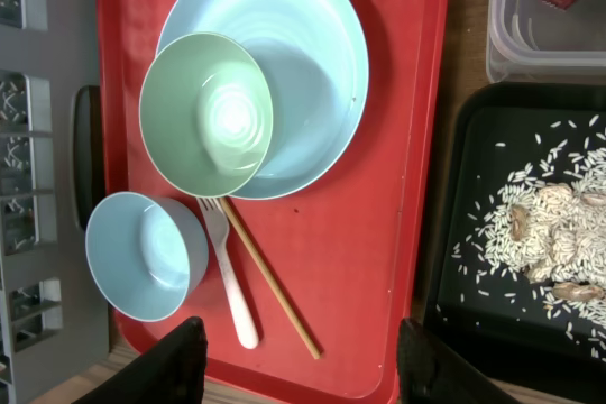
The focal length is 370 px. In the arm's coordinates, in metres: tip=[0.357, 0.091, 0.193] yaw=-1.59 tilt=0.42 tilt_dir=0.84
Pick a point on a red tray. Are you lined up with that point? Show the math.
Red tray: at (334, 233)
Where the gripper would land: (385, 208)
Gap right in the image ≈ -0.040 m
Gap up in the image ≈ -0.024 m
Image right, in the arm's axes = (cos(yaw), sin(yaw)) = (cos(-1.59), sin(-1.59)) = (-0.019, -1.000)
Image up, in the arm's axes = (-sin(yaw), cos(yaw)) = (1.000, -0.019)
Move = gap right × image right + gap up × image up = -0.040 × (-0.019, -1.000) + (-0.024) × (1.000, -0.019) = (-0.023, 0.040) m
Target = tip + move = (0.357, 0.091) + (-0.023, 0.040) = (0.334, 0.131) m
Length of the move = √((-0.023)² + 0.040²) = 0.046 m
Lined up (within 0.02 m)? 0.046 ≥ 0.02, so no
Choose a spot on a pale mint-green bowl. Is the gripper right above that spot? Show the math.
Pale mint-green bowl: at (205, 99)
Where the gripper would land: (385, 208)
Gap right in the image ≈ -0.156 m
Gap up in the image ≈ 0.086 m
Image right, in the arm's axes = (cos(yaw), sin(yaw)) = (cos(-1.59), sin(-1.59)) = (-0.019, -1.000)
Image up, in the arm's axes = (-sin(yaw), cos(yaw)) = (1.000, -0.019)
Move = gap right × image right + gap up × image up = -0.156 × (-0.019, -1.000) + 0.086 × (1.000, -0.019) = (0.089, 0.154) m
Target = tip + move = (0.357, 0.091) + (0.089, 0.154) = (0.446, 0.245) m
Length of the move = √(0.089² + 0.154²) = 0.178 m
Lined up (within 0.02 m)? 0.178 ≥ 0.02, so no
